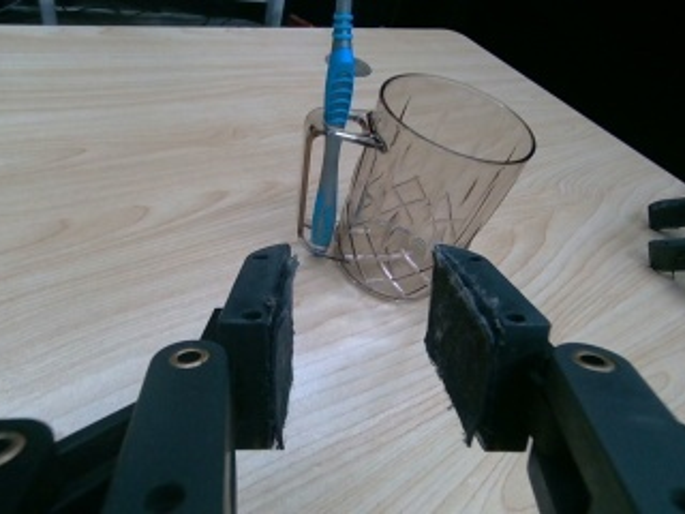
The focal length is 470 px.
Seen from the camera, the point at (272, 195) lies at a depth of 301 mm.
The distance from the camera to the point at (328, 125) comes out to 214 mm.
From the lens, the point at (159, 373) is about 64 mm away.
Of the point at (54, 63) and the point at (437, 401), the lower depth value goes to the point at (437, 401).
